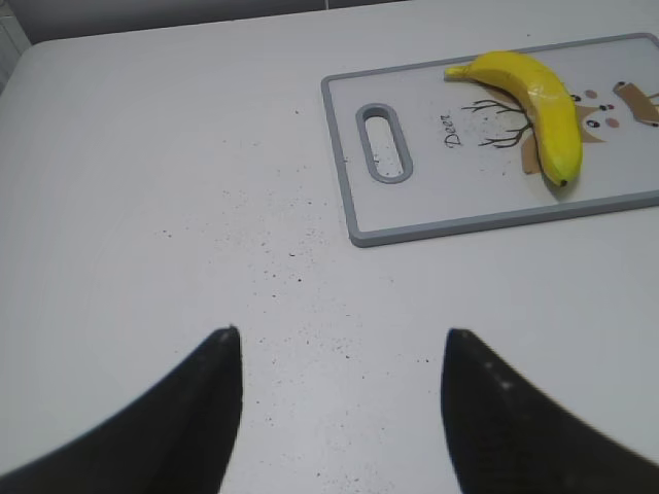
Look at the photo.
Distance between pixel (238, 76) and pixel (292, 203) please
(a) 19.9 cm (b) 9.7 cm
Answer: a
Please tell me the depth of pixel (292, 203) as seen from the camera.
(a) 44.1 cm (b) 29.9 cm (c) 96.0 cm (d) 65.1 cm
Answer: a
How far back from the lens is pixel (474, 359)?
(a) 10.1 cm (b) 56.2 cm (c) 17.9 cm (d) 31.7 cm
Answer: a
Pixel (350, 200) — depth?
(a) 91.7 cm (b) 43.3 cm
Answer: b
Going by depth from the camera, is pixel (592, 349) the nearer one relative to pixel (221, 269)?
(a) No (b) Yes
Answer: b
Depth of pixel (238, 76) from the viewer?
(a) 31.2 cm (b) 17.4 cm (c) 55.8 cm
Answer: c
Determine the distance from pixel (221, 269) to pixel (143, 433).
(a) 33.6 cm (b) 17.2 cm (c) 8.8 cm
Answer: a
